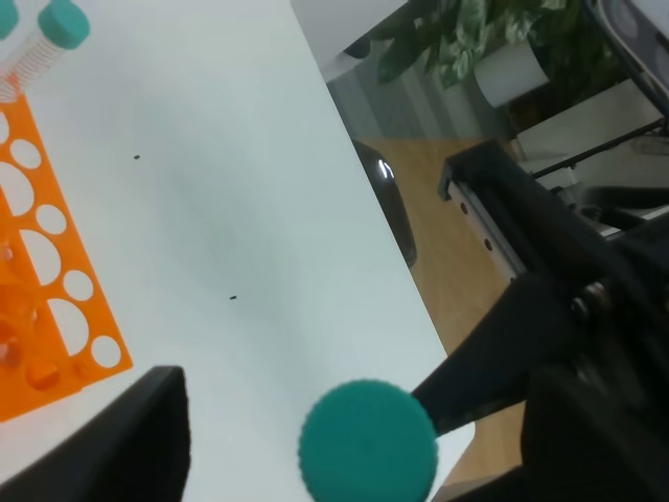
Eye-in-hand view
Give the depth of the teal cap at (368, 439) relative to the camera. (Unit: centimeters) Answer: 9.8 cm
